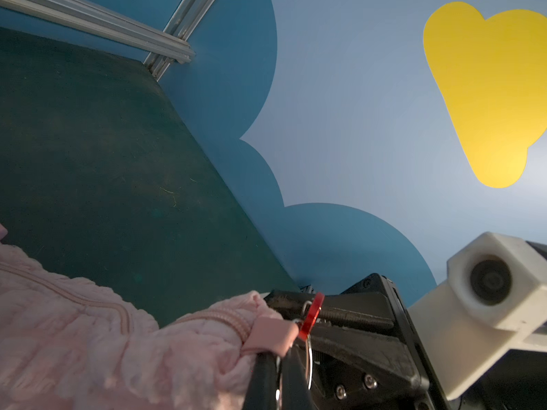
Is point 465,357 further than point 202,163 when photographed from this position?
No

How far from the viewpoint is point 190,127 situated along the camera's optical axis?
64.6cm

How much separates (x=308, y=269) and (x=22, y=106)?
63.9 cm

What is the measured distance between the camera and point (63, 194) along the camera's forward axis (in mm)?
309

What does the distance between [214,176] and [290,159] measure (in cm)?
19.4

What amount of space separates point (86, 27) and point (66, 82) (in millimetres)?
93

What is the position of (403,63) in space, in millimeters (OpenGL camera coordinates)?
(261, 262, -467)

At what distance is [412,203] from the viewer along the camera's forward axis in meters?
0.543

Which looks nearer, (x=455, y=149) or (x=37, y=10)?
(x=37, y=10)

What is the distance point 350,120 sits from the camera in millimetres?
528

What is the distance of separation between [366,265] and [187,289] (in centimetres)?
47.1

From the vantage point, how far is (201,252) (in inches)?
17.21

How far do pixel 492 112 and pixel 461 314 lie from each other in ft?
1.706

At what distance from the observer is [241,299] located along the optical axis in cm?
12.9

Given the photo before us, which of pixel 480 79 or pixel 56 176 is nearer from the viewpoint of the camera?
pixel 56 176

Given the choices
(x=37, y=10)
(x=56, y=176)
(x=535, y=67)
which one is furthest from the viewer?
(x=535, y=67)

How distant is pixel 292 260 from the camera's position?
687 mm

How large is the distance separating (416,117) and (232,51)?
1.414 ft

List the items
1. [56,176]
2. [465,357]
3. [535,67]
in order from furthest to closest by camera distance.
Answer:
[535,67]
[56,176]
[465,357]

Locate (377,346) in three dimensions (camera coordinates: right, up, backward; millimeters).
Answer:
(55, -70, -115)

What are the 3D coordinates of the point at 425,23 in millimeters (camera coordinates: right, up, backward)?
(285, 315, -441)

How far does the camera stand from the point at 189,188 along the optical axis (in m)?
0.488

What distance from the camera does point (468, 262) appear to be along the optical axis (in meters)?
0.106
